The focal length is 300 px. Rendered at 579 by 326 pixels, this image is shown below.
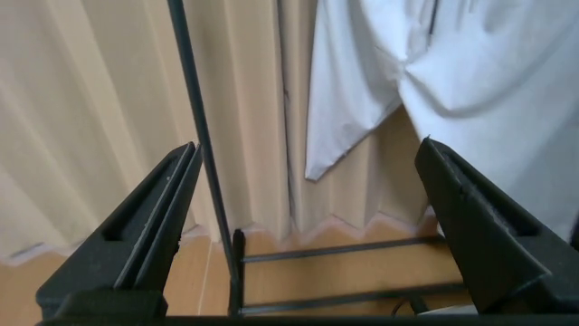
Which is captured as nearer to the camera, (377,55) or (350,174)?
(377,55)

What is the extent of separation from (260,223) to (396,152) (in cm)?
50.8

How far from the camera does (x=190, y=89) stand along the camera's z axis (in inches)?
20.60

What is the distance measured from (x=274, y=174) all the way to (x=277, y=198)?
0.298 feet

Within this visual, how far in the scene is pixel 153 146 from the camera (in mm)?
798

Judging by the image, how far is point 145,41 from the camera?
67.0 centimetres

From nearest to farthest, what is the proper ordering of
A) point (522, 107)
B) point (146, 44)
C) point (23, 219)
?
point (522, 107)
point (146, 44)
point (23, 219)

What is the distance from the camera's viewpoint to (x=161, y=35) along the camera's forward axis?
632mm

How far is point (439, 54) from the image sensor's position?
0.51 metres

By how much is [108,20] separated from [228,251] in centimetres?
59.1

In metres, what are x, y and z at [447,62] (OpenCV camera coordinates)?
(0.276, -0.169, 0.505)

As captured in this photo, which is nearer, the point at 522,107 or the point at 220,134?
the point at 522,107

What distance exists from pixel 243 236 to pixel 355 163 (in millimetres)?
470

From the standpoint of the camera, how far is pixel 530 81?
0.44 m

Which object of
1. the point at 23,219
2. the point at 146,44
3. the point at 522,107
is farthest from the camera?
the point at 23,219

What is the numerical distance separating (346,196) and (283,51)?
0.49m

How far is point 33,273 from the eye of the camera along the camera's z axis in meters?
0.97

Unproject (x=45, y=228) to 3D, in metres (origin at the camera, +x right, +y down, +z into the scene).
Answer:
(-0.773, 0.217, 0.939)

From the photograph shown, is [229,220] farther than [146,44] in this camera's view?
Yes

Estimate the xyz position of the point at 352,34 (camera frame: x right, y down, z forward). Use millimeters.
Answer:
(134, -258, 601)

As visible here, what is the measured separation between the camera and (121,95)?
2.268 ft

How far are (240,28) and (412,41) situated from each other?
37.3cm

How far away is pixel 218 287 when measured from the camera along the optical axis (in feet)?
2.90
